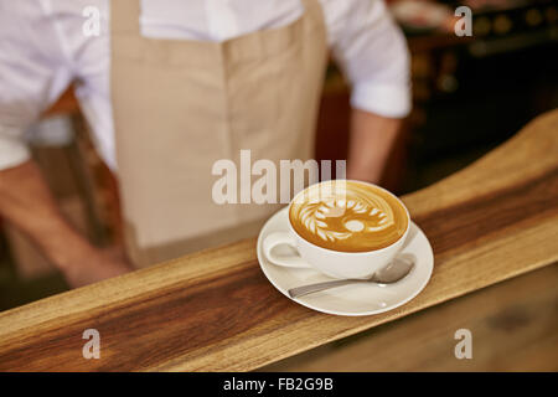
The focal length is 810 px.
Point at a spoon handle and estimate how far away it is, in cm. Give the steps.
Location: (318, 287)
Opposite edges: (289, 293), (363, 281)
Apparent size = sqrt((363 - 289)**2 + (293 - 281)**2) = 75 px
Real size ~ 6.6 cm
Depth = focal length * real size / apparent size = 810 * 6.6 / 75 = 71.3 cm
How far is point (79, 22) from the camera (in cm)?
89.6
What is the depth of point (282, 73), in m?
1.005
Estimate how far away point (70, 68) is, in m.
0.949
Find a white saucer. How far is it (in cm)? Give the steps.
Location: (352, 292)
Opposite edges: (263, 272), (425, 283)
Apparent size = sqrt((425 - 263)**2 + (283 - 272)**2) = 162 px
Real size ~ 14.5 cm
Depth = focal length * real size / apparent size = 810 * 14.5 / 162 = 72.5 cm
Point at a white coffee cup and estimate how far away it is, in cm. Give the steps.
Location: (331, 256)
Opposite edges: (263, 251), (397, 253)
Apparent size = sqrt((397 - 263)**2 + (253 - 251)**2) = 134 px
Real size ~ 11.7 cm
Depth = focal length * real size / apparent size = 810 * 11.7 / 134 = 70.7 cm
